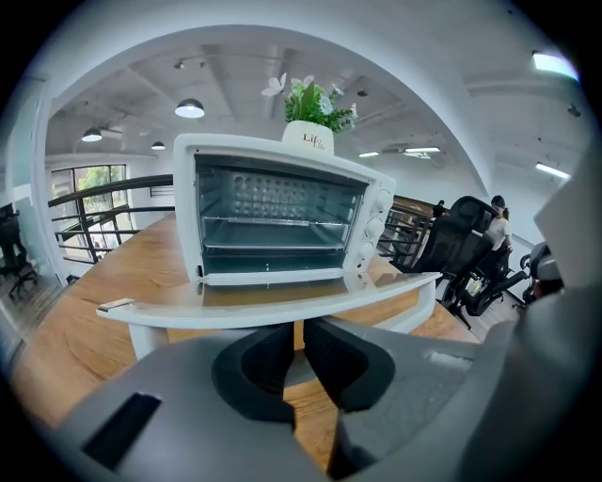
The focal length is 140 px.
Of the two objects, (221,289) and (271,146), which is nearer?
(271,146)

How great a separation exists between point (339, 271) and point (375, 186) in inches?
8.44

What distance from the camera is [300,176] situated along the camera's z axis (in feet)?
0.90

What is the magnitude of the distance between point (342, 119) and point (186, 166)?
0.34 meters

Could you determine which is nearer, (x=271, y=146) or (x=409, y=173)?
(x=271, y=146)

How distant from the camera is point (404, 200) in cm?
466.9

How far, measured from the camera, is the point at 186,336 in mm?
158

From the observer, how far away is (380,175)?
0.26 meters

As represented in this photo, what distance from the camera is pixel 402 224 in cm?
197.8

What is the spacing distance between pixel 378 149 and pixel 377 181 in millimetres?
6427

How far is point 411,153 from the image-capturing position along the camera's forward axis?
145.35 inches

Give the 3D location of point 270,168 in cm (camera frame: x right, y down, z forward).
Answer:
(-5.5, -13.1, 23.7)

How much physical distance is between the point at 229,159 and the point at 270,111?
566.9 cm

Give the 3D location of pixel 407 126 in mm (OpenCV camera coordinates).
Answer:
(3105, -3339, 2848)

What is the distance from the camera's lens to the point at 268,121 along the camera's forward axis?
3.99 metres

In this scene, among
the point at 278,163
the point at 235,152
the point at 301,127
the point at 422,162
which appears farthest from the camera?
the point at 422,162

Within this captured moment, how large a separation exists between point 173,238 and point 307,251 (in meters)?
0.48

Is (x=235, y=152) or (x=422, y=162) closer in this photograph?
(x=235, y=152)

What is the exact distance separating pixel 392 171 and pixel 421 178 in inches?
48.18

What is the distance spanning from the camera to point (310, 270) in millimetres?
321

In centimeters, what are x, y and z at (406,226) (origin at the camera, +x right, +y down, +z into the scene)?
(160.2, -22.8, 185.0)

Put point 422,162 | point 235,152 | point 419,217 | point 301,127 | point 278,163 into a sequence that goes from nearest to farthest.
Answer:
point 235,152
point 278,163
point 301,127
point 419,217
point 422,162

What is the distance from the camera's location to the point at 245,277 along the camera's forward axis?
26.7 cm
